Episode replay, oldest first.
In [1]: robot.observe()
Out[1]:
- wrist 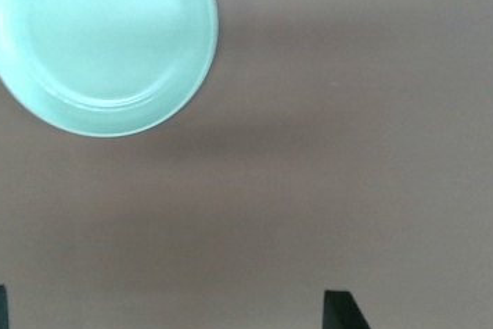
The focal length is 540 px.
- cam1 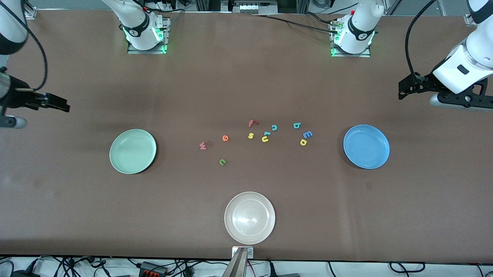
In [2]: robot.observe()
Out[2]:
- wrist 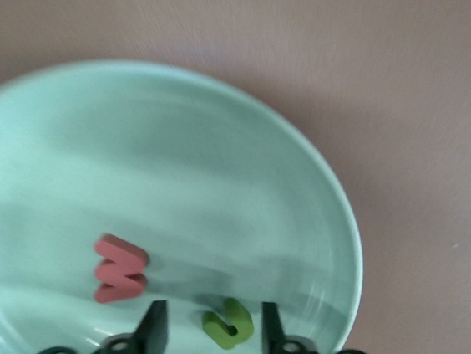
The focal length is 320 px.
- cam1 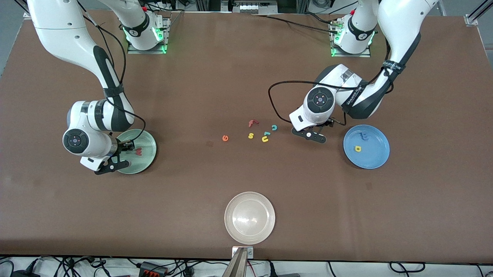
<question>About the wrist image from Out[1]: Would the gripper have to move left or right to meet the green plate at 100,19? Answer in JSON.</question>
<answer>{"answer": "left"}</answer>
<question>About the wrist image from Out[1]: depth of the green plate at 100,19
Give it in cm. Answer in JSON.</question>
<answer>{"answer_cm": 48}</answer>
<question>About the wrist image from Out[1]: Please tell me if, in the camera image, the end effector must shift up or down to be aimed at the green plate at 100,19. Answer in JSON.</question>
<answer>{"answer": "up"}</answer>
